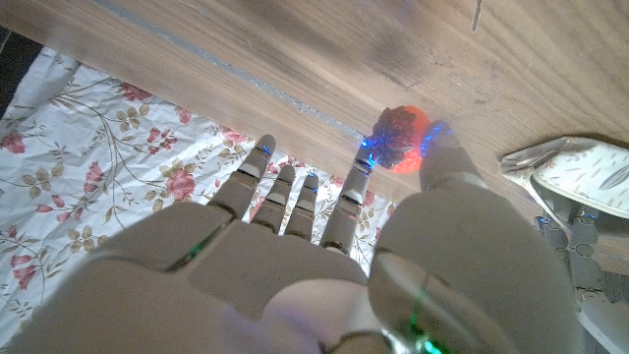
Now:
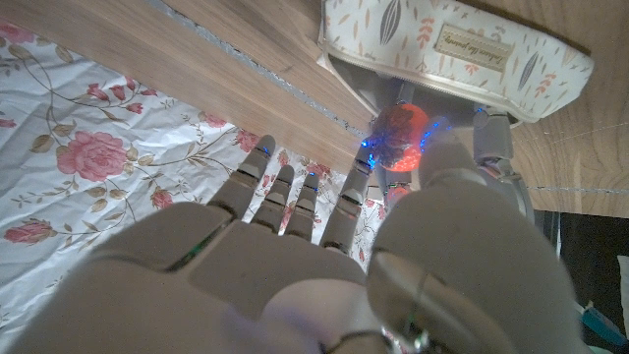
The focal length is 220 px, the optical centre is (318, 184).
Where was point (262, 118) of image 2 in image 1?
[386, 184]
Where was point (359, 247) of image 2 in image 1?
hidden
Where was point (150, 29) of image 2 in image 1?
[335, 141]
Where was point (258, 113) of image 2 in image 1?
[385, 181]
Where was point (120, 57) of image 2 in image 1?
[295, 148]
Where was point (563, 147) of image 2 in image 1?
out of view
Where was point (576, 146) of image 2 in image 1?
out of view
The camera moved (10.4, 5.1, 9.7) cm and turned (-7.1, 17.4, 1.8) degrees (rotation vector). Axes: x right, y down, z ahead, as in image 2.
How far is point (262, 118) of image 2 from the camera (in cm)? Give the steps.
In image 1: (386, 184)
Lens distortion: small
Without the rotation = (386, 184) rotated by (7.1, -17.4, -1.8) degrees = (317, 156)
Parallax in x = 317 − 262 = 55 px
Pixels from centre = 317 − 318 = -1 px
Depth = (focal length × move right − pixels from centre × move ahead) ÷ parallax = (220 × 10.4 − (-1) × 9.7) ÷ 55 = (2288 − (-9.7)) ÷ 55 = 2297.7 ÷ 55 = 41.8 cm
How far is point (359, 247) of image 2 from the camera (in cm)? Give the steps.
In image 1: hidden, so can't triangulate
Estimated depth ≈ 72.6 cm
